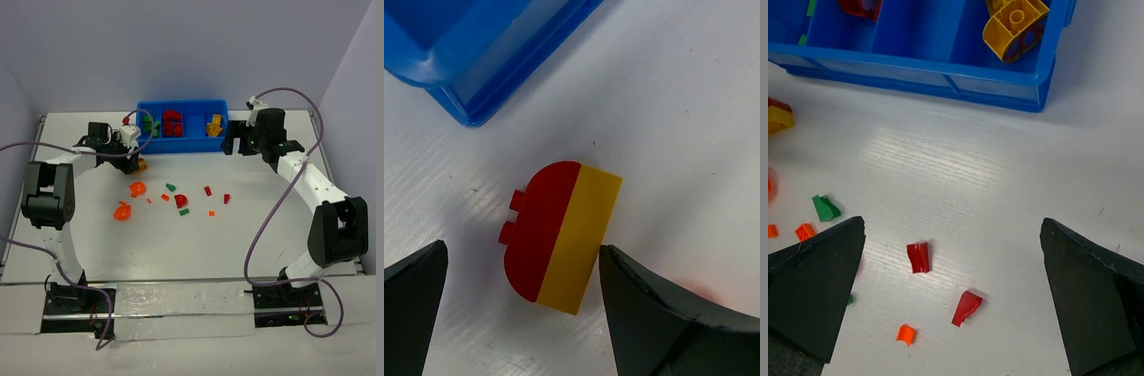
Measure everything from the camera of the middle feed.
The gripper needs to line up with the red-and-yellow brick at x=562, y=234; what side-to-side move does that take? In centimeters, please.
Right by 1.8 cm.
